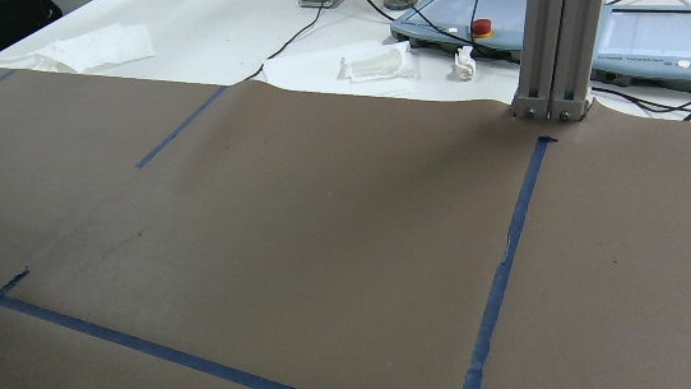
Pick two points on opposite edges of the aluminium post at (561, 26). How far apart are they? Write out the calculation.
Physical span ≈ 6.1 cm
Endpoints: (525, 21), (597, 31)
Span in the image = √((597 − 525)² + (31 − 21)²) = 73 px
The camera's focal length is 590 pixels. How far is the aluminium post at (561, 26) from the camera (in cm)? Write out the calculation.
Depth = focal length × physical span / span in the image = 590 × 6.1 / 73 = 49.3 cm
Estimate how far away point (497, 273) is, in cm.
44.7
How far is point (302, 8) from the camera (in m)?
1.25
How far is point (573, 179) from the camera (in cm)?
51.6
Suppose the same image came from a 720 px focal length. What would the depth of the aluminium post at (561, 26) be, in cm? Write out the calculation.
Depth = focal length × physical span / span in the image = 720 × 6.1 / 73 = 60.2 cm
